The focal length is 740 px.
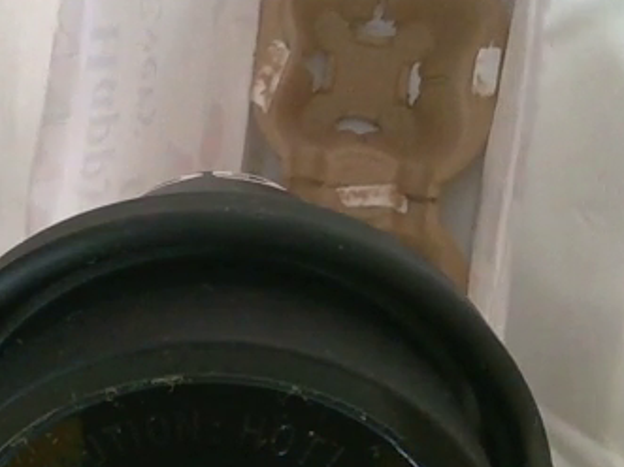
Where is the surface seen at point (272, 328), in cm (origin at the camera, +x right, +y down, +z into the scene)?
(-0.4, 1.0, 7.4)

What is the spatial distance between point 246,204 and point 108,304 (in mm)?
19

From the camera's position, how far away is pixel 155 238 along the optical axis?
81mm

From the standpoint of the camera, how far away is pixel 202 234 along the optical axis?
82mm

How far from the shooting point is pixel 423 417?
7.4 centimetres

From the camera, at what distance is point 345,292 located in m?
0.09

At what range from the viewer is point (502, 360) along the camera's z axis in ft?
0.30

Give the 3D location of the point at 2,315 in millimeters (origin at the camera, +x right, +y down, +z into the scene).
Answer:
(-36, 10, 82)

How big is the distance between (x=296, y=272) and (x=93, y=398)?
28 mm

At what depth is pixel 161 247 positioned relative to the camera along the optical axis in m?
0.08

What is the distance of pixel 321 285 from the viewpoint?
0.09 m

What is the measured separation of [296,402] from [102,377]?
19mm

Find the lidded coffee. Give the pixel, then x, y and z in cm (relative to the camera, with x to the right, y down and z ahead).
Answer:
[210, 443], at (-1.0, 2.1, 7.3)

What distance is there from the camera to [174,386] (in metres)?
0.07

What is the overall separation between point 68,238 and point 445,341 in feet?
0.15
